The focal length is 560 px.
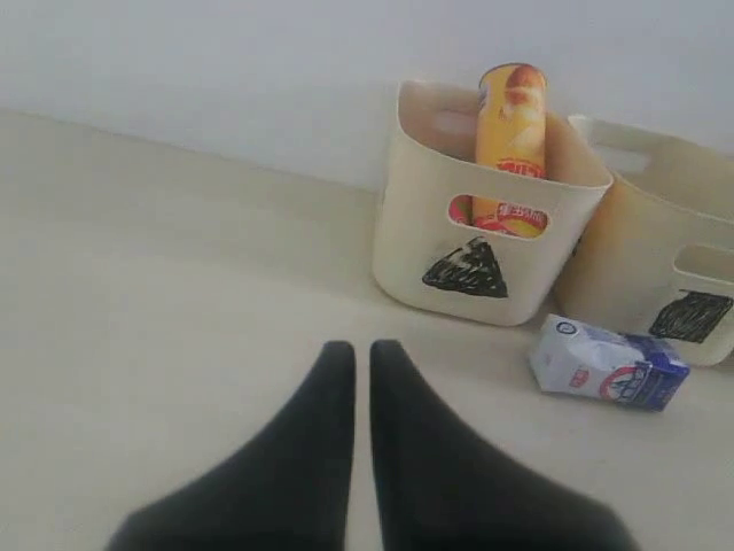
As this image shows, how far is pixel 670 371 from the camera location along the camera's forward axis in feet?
1.104

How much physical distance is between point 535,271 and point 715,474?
15.9cm

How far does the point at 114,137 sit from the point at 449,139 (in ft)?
1.115

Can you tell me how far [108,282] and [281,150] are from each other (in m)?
0.266

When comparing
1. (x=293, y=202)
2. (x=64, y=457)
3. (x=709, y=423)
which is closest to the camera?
(x=64, y=457)

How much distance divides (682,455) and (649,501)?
57mm

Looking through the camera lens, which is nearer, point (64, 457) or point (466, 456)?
point (466, 456)

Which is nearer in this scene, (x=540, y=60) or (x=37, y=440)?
(x=37, y=440)

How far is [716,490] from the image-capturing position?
1.083 ft

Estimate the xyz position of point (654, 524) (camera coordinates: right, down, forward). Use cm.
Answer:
(15.2, 14.3, 29.9)

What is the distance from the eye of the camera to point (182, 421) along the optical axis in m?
0.285

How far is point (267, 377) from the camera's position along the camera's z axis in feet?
1.070

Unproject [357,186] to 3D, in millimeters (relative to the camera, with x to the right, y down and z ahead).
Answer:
(-8, -68, 606)

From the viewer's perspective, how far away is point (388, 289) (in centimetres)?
42.8

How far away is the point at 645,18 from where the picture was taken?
490mm

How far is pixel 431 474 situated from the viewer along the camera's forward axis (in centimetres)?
6.4

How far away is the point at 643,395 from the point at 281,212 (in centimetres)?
32.4

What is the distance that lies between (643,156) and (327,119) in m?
0.300

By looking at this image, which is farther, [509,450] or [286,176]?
[286,176]

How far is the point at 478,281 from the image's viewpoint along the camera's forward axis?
39.9 centimetres

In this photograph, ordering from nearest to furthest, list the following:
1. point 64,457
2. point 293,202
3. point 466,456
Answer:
point 466,456 < point 64,457 < point 293,202

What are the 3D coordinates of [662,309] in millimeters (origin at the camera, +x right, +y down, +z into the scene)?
(202, 40, 387)

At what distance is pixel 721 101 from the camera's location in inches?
20.73
